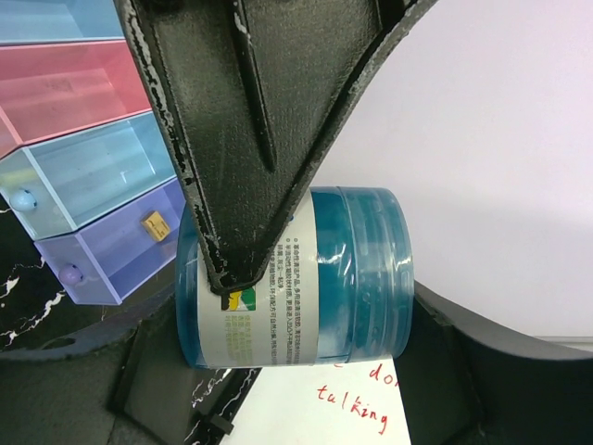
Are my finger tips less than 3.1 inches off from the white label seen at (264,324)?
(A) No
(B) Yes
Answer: B
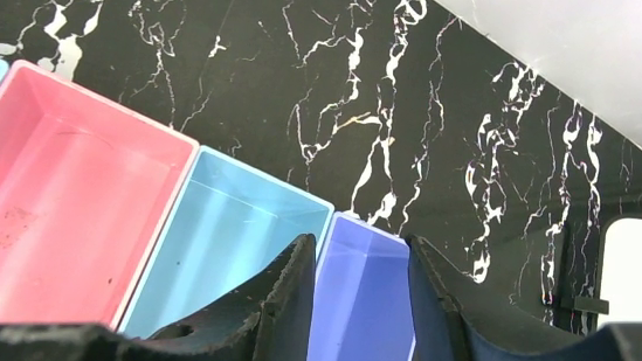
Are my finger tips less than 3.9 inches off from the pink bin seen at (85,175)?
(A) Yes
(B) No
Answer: B
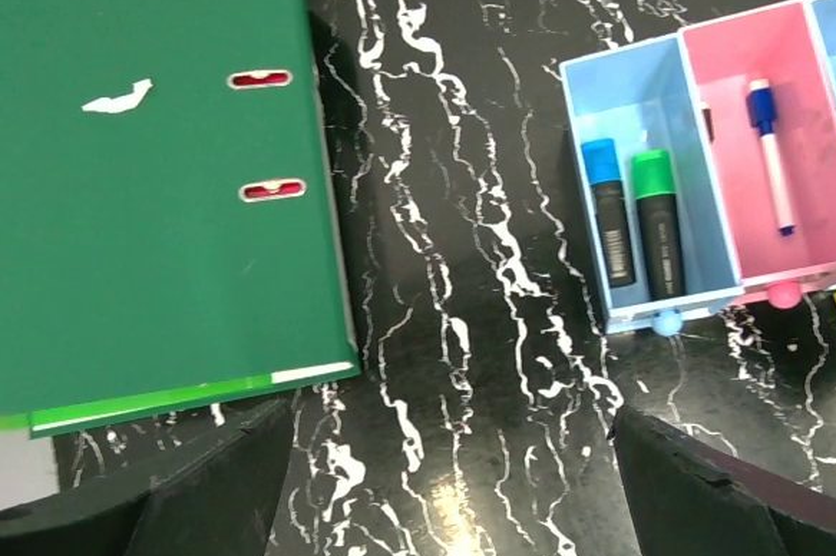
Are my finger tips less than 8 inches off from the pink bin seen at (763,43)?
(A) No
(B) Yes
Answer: A
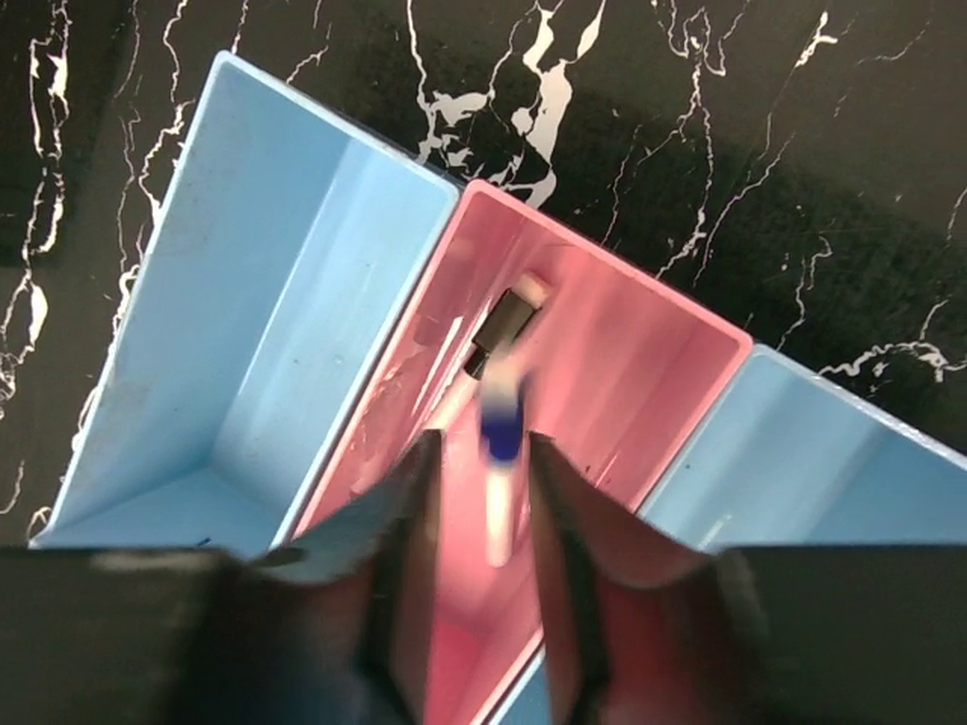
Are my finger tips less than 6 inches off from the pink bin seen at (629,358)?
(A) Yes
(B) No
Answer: A
